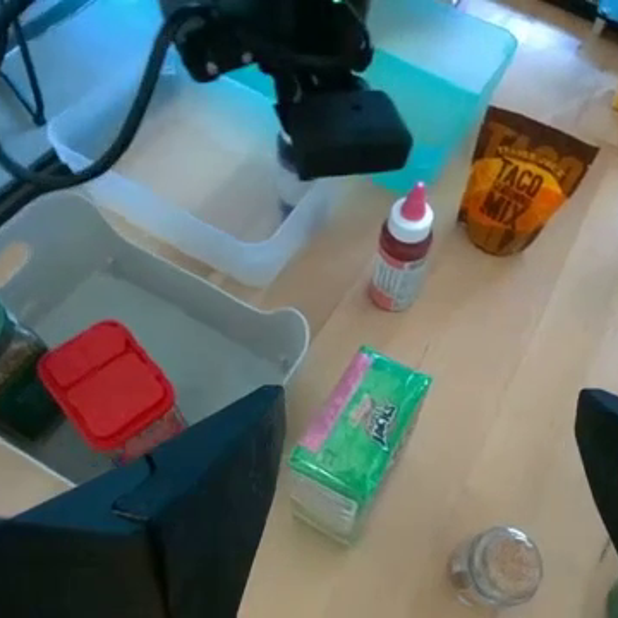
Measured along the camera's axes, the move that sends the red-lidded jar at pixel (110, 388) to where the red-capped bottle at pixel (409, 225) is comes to 6 inches to the right, 4 inches up and 3 inches forward.
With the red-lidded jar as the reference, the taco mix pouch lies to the right in the picture.
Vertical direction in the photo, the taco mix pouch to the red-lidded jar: down.
